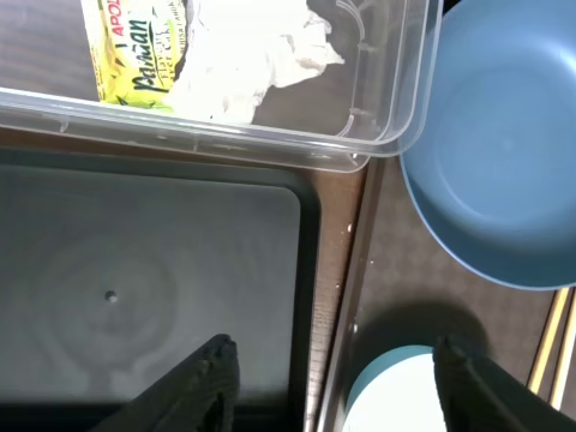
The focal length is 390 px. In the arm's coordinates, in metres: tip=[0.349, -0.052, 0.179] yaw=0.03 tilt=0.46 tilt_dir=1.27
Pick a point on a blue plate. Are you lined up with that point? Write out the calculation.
Blue plate: pixel (541, 160)
Spot straight below the gripper: (289, 258)
Gap right in the image ~ 0.193 m
Gap up in the image ~ 0.074 m
Image right, in the arm's axes = (cos(yaw), sin(yaw)) = (cos(0.03), sin(0.03)) = (1.000, 0.030)
Image up, in the arm's axes = (-sin(yaw), cos(yaw)) = (-0.030, 1.000)
Move = gap right * image right + gap up * image up = 0.193 * (1.000, 0.030) + 0.074 * (-0.030, 1.000) = (0.191, 0.080) m
New position = tip + move = (0.349, -0.052) + (0.191, 0.080) = (0.540, 0.028) m
Distance to move = sqrt(0.191**2 + 0.080**2) = 0.207 m
Lined up (within 0.02 m)? 0.207 >= 0.02, so no
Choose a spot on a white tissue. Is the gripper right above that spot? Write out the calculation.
White tissue: pixel (259, 47)
Spot straight below the gripper: (289, 258)
Gap right in the image ~ -0.022 m
Gap up in the image ~ 0.138 m
Image right, in the arm's axes = (cos(yaw), sin(yaw)) = (cos(0.03), sin(0.03)) = (1.000, 0.030)
Image up, in the arm's axes = (-sin(yaw), cos(yaw)) = (-0.030, 1.000)
Move = gap right * image right + gap up * image up = -0.022 * (1.000, 0.030) + 0.138 * (-0.030, 1.000) = (-0.026, 0.137) m
New position = tip + move = (0.349, -0.052) + (-0.026, 0.137) = (0.323, 0.085) m
Distance to move = sqrt((-0.026)**2 + 0.137**2) = 0.139 m
Lined up (within 0.02 m)? 0.139 >= 0.02, so no
